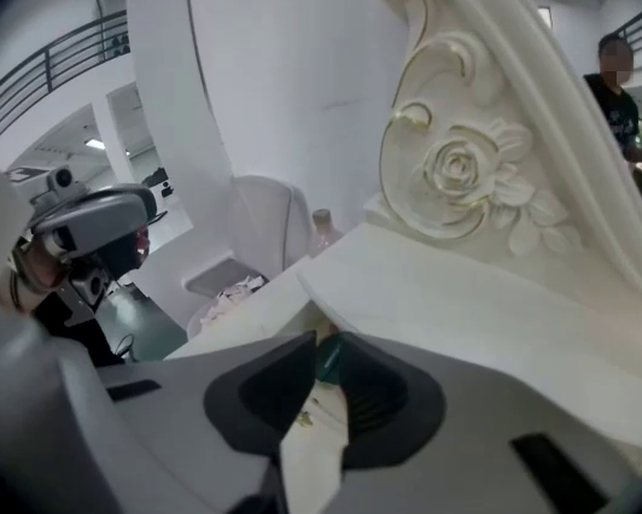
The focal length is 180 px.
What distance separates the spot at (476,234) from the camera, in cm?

14.3 centimetres.

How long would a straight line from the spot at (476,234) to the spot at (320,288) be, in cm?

16.5 centimetres.

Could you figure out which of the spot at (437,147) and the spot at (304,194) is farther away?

The spot at (304,194).

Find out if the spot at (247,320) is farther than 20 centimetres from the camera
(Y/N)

Y.

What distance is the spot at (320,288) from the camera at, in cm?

18.3 centimetres.

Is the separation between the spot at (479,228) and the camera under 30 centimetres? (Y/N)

Y.

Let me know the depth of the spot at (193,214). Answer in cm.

65.0 centimetres.

